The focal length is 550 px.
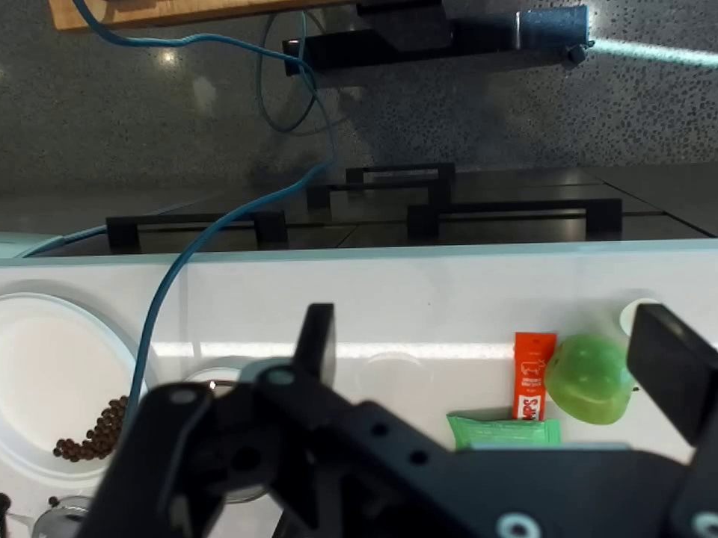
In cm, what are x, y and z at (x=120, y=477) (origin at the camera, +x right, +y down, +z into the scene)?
(-3.7, 3.3, 8.8)

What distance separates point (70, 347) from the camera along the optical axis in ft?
1.89

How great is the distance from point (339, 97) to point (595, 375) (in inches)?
39.35

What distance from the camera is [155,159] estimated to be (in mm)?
1394

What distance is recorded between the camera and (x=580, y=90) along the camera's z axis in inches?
45.25

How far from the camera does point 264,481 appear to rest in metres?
0.12

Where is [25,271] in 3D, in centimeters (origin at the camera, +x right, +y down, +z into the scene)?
(-33.4, 0.3, 56.3)

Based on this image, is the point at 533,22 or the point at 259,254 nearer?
the point at 259,254

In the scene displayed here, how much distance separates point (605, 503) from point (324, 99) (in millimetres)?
1267

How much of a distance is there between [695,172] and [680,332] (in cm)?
104.6

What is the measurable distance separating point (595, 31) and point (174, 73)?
949 mm

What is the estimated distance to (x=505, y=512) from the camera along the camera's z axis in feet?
0.23

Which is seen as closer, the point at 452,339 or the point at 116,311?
the point at 452,339

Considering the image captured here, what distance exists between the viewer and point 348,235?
61.7cm

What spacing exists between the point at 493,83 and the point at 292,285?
0.87 metres

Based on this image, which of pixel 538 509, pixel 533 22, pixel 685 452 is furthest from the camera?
pixel 533 22

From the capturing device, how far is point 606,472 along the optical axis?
8.9 cm

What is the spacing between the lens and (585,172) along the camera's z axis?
1.10m

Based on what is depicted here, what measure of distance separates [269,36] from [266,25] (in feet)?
0.08

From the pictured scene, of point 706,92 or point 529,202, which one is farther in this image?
point 706,92

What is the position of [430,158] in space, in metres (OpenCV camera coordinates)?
(0.164, -0.253, 1.256)

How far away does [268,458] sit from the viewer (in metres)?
0.12

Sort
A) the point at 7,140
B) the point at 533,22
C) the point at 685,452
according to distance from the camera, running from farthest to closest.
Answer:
1. the point at 7,140
2. the point at 533,22
3. the point at 685,452
